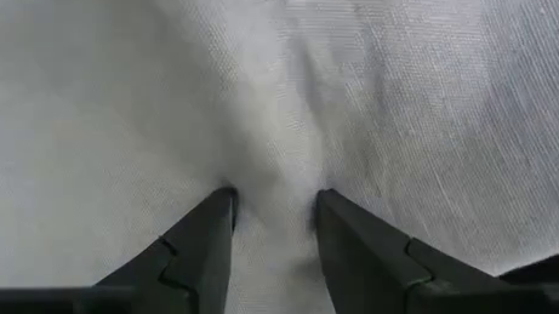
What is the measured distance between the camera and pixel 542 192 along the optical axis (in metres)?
0.107

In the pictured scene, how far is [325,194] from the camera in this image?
3.95 inches

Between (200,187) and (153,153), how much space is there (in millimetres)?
16

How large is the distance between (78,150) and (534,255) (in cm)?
12.6

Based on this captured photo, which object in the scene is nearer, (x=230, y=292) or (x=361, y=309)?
(x=361, y=309)

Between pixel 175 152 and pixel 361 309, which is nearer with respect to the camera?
pixel 361 309

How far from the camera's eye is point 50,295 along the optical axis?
1.39 inches

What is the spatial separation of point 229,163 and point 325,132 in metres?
0.026

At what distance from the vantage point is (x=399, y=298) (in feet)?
0.207

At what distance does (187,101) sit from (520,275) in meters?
0.101

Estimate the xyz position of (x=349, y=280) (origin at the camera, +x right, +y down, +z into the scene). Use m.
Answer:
(0.014, 0.025, 0.083)

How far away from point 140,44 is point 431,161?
7.9 cm

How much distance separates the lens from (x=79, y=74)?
97 mm

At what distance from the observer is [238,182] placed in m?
0.105

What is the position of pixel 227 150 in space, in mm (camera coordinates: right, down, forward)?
(-14, -2, 102)

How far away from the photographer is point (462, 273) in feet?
0.213

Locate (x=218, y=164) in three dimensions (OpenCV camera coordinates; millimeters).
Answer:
(-16, 2, 104)

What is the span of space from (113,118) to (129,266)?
50 millimetres

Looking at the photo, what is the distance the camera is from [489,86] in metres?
0.100

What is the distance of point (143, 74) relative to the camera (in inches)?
3.83
